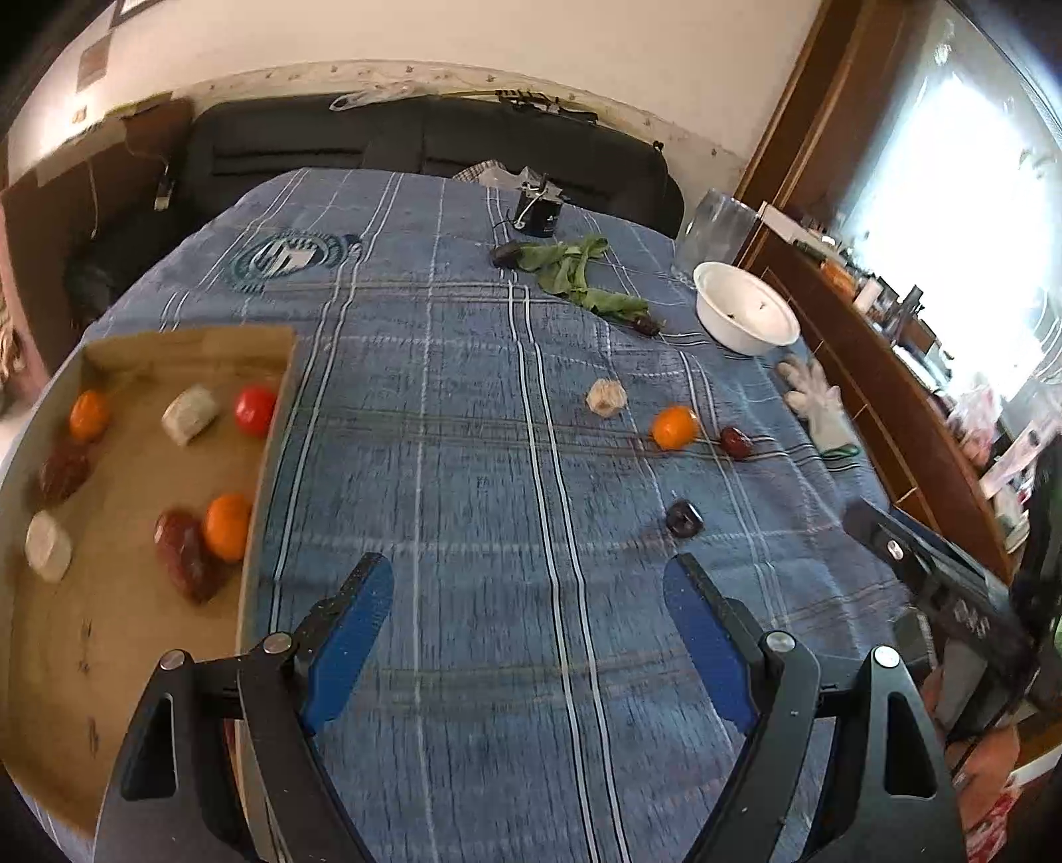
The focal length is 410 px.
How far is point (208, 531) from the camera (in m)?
0.14
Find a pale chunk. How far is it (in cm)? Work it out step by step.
Position in the image: (605, 397)
Endpoints: (585, 398), (627, 398)
Apparent size = 627 - 585 = 42 px
Real size ≈ 3.1 cm
Depth = focal length · real size / apparent size = 410 · 3.1 / 42 = 30.3 cm
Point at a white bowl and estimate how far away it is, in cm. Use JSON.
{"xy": [747, 315], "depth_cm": 46.2}
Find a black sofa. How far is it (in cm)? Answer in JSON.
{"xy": [399, 146], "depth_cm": 95.9}
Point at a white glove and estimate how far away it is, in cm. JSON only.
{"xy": [817, 398], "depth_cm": 38.0}
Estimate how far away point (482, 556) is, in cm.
20.6
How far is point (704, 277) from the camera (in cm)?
43.7
